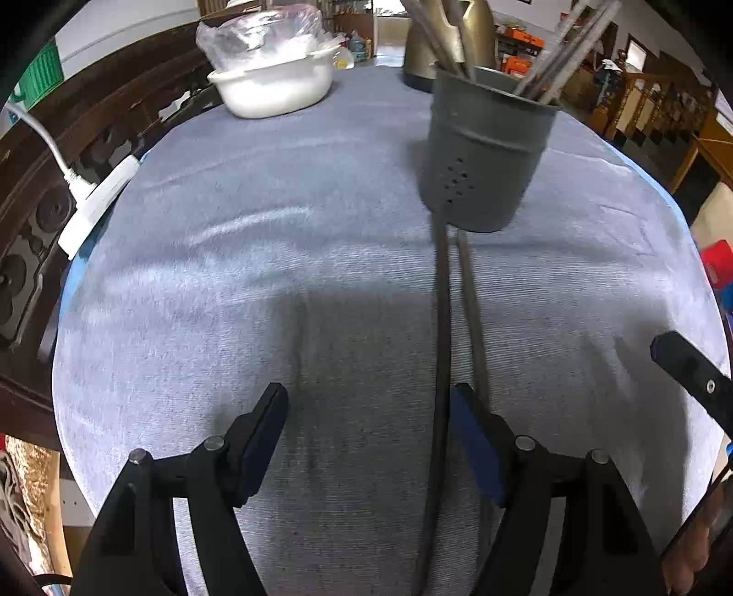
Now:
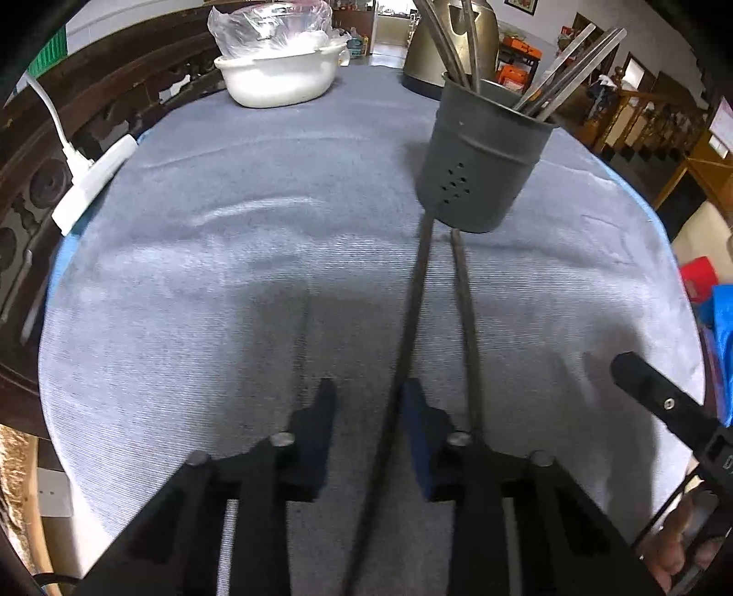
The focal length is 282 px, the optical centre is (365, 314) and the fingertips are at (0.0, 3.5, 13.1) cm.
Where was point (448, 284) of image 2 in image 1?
[455, 291]
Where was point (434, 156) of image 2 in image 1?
[433, 153]
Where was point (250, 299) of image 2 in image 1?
[246, 318]
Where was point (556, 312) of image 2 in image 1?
[575, 314]
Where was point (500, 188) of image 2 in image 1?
[507, 182]
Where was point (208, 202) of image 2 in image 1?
[206, 219]
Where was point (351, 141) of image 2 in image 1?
[349, 145]
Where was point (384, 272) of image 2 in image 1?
[384, 282]
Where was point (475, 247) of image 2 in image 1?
[484, 249]
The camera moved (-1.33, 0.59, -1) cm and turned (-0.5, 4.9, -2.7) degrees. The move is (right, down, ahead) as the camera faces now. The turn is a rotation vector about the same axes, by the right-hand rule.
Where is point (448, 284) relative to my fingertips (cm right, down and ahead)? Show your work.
Same point in image 1: (455, 291)
Lens distortion: small
With the camera's turn undone = (455, 291) rotated by (0.5, -4.9, 2.7) degrees = (430, 293)
Disparity in x = 430 - 448 = -18 px
Pixels from centre = 430 - 365 = 65 px
Depth = (focal length × move right - pixels from centre × move ahead) / disparity = (282 × (-1.33) - 65 × (-1)) / (-18) = (-375.06 - (-65)) / (-18) = -310.06 / (-18) = 17.2 cm
Right of the camera ≈ 5.2 cm
Down from the camera ≈ -1.9 cm
Offset = (right, down, depth) - fingertips = (5.2, -1.9, 17.2) - (0.0, 3.5, 13.1) = (5.2, -5.4, 4.1) cm
Would the fingertips close on that exact spot? no
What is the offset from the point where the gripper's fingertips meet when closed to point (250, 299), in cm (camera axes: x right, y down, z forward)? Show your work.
Same point in image 1: (246, 318)
Lens distortion: small
With the camera's turn undone = (246, 318) rotated by (0.5, -4.9, 2.7) degrees = (216, 309)
Disparity in x = 216 - 250 = -34 px
Pixels from centre = 216 - 365 = -149 px
Depth = (focal length × move right - pixels from centre × move ahead) / disparity = (282 × (-1.33) - (-149) × (-1)) / (-34) = (-375.06 - 149) / (-34) = -524.06 / (-34) = 15.4 cm
Right of the camera ≈ -6.7 cm
Down from the camera ≈ -0.9 cm
Offset = (right, down, depth) - fingertips = (-6.7, -0.9, 15.4) - (0.0, 3.5, 13.1) = (-6.7, -4.4, 2.3) cm
Would the fingertips close on that exact spot? no
